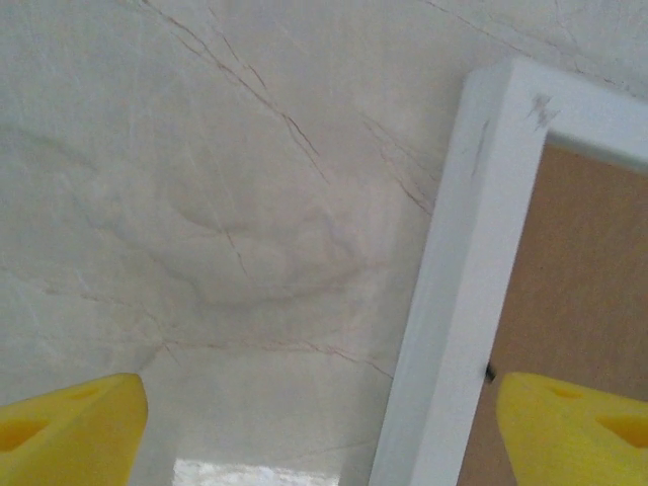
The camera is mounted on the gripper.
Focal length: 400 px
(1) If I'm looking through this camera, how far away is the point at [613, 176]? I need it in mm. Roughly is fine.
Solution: 151 mm
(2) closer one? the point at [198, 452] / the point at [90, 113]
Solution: the point at [90, 113]
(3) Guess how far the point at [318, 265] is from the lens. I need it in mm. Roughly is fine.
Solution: 136 mm
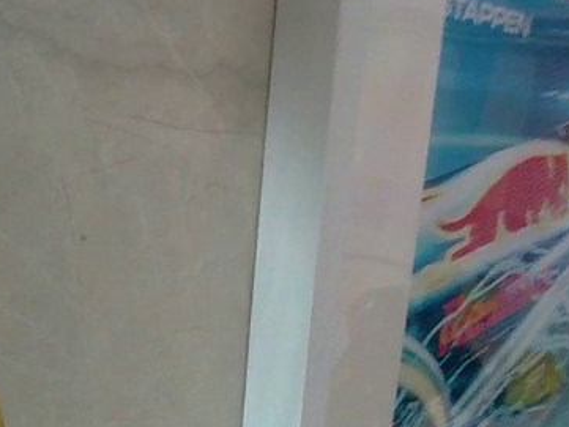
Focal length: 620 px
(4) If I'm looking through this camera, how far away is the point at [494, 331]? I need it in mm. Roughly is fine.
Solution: 286 mm
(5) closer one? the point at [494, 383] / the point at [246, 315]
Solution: the point at [246, 315]
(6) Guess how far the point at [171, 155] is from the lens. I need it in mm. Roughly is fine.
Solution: 158 mm
